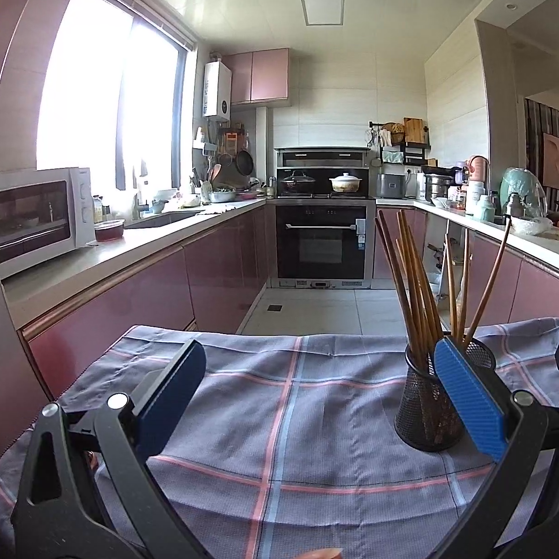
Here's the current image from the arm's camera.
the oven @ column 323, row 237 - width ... 82 centimeters
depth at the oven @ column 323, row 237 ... 237 centimeters
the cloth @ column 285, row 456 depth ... 22 centimeters
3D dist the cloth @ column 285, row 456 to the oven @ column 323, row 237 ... 219 centimeters
